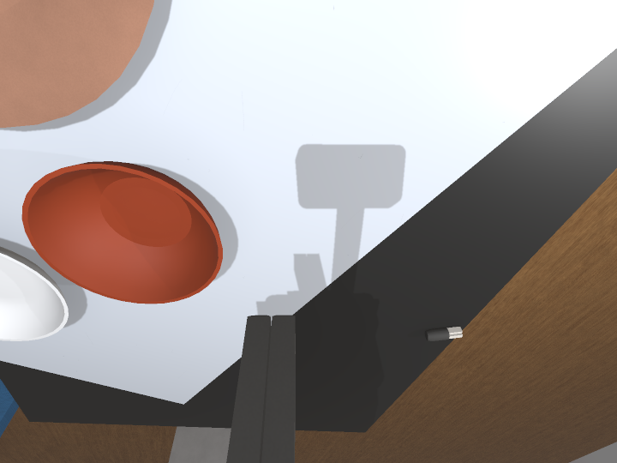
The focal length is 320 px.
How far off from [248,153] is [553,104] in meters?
0.205

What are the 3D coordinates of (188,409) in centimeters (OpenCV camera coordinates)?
(-17.4, 25.9, 46.2)

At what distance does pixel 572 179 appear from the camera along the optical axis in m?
0.248

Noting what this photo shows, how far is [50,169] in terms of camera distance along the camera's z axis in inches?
8.50

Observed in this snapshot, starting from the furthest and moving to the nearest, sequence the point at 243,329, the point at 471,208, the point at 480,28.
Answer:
the point at 243,329 > the point at 471,208 > the point at 480,28

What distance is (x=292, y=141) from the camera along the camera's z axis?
214 millimetres

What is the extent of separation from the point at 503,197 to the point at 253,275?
22.2 centimetres

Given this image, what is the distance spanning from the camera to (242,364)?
0.104 metres

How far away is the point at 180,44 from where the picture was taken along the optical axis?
175 mm

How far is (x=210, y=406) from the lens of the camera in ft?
1.513

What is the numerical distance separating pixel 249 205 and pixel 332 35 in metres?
0.126

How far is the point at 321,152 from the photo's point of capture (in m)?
0.220

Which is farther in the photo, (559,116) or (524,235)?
(524,235)

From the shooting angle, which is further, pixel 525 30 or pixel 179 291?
pixel 179 291

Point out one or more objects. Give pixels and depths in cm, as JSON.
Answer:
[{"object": "bowl", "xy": [123, 231], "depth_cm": 24.8}, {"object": "plug", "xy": [443, 333], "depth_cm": 35.8}]

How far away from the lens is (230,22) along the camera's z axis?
17.0 centimetres

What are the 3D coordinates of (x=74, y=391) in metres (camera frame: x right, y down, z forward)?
(-0.302, 0.206, 0.409)

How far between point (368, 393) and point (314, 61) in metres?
0.445
